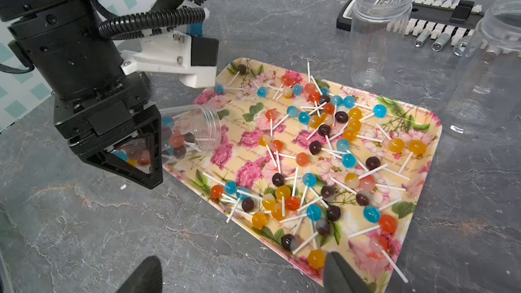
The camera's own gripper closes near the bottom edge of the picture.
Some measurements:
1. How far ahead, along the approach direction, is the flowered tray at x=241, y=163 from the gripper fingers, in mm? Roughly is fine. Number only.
199
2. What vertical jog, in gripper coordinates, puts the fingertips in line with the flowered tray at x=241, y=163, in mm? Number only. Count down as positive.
80
